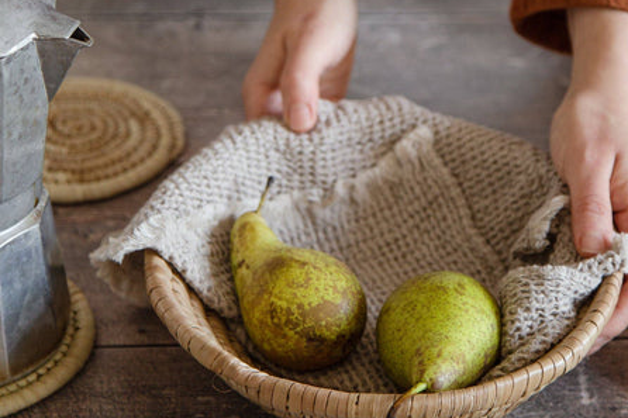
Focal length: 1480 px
Estimate how far from the lens the round woven trivet near x=107, y=140 is. (Unit: cm) Round it.
Answer: About 112cm
I'm curious how wide the green pear near x=293, y=297 is. (Unit: cm) Round it.
Answer: About 7cm
Can you tell me whether the woven basket near x=361, y=404 or the textured linen napkin near x=379, y=220 is closer to the camera?
Answer: The woven basket
Give me the range from the camera to the green pear near x=293, y=297. (Unit: cm) Round it.
Answer: About 88cm
For my lab report, what is the width of the round woven trivet near x=107, y=140 (cm)? Round it.
Answer: About 11cm
